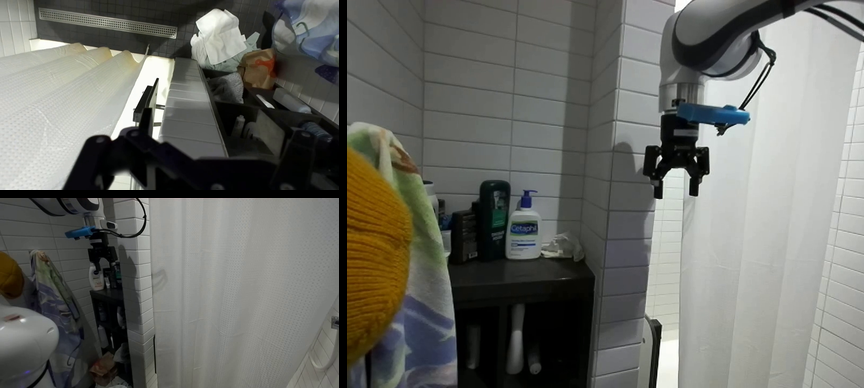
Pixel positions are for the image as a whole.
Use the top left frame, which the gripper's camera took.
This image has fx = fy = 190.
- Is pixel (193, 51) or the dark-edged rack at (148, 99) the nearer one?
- The dark-edged rack at (148, 99).
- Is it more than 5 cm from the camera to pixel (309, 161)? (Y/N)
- Y.
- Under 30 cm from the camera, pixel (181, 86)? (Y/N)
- N.
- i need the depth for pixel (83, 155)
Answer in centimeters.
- 9.5 cm.
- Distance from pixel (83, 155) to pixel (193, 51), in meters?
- 1.225 m.
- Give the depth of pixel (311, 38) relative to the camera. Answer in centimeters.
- 64.6 cm.
